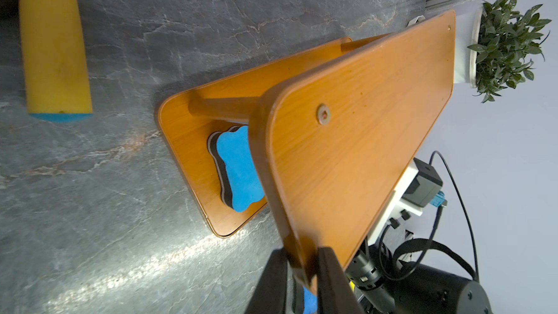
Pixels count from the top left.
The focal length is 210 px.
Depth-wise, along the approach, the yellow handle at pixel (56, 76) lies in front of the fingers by 5.3cm.
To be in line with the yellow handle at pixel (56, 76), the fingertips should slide 12.9cm to the left.
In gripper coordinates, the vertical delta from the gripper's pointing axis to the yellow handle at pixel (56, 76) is 6.5cm up.
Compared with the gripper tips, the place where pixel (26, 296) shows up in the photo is lower.
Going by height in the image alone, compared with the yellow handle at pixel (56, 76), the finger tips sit lower.
